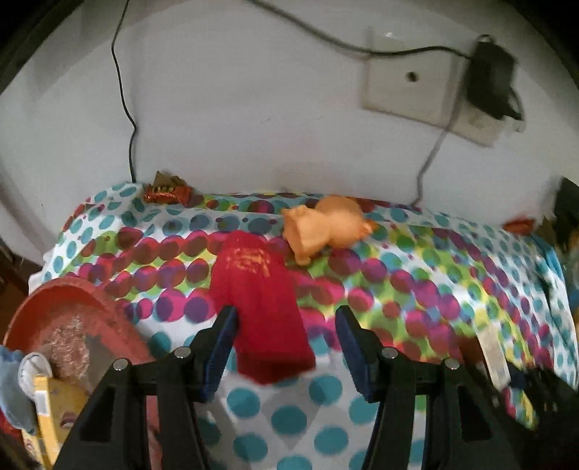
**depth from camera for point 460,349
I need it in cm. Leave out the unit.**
14.1

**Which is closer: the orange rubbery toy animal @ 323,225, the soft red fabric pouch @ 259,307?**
soft red fabric pouch

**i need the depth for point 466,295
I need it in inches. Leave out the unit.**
6.8

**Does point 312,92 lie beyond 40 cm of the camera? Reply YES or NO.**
NO.

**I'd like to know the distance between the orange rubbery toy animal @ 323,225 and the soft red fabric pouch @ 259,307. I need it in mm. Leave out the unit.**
87

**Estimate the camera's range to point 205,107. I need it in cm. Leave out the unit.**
18.2

